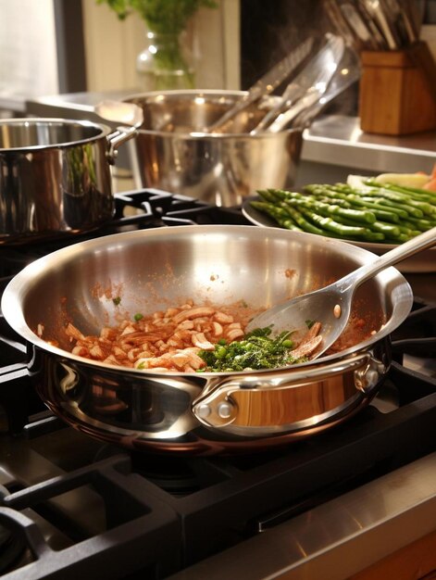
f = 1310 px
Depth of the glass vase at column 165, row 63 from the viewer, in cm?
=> ~246.4 cm
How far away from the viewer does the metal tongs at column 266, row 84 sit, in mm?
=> ~1767 mm
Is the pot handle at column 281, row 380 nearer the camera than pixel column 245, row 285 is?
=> Yep
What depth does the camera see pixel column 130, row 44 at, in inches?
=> ~112.2 in
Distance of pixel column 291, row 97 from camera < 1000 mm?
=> Nope
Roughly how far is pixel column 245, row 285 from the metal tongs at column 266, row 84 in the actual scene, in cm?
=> ~65.3 cm
